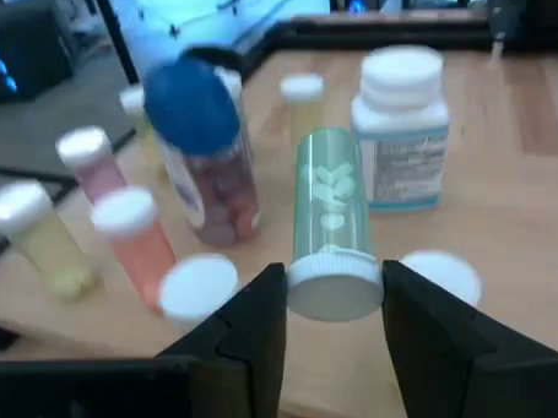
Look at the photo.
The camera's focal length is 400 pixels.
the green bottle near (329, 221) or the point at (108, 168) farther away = the point at (108, 168)
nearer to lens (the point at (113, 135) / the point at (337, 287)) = the point at (337, 287)
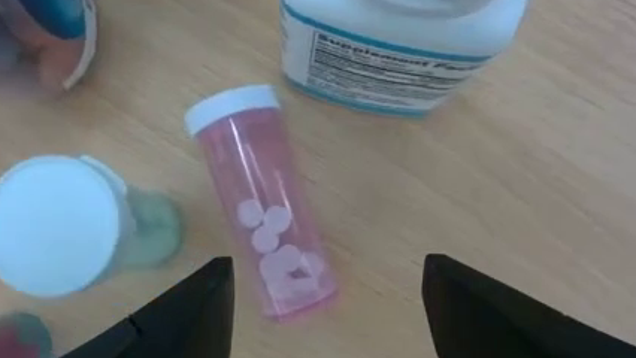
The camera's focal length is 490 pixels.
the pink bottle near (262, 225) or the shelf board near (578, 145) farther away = the shelf board
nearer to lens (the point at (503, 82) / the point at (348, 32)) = the point at (348, 32)
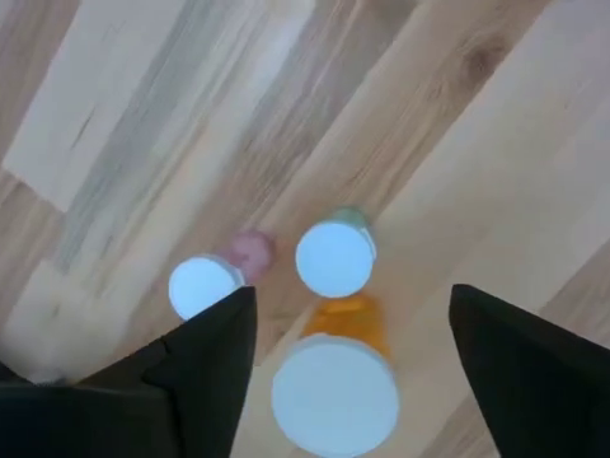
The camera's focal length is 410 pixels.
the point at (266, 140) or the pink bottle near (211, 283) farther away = the point at (266, 140)
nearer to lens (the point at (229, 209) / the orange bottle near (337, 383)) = the orange bottle near (337, 383)
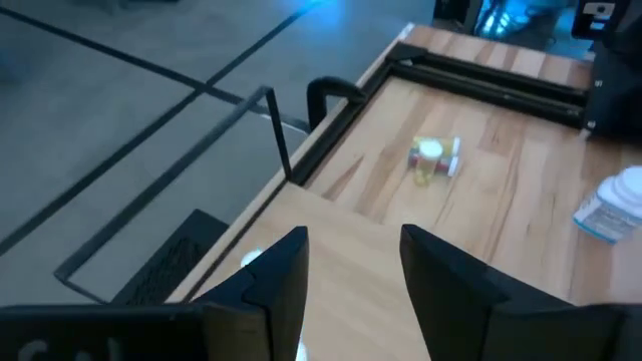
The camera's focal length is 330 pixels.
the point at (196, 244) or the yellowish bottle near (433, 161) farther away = the point at (196, 244)
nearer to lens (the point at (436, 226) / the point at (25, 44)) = the point at (436, 226)
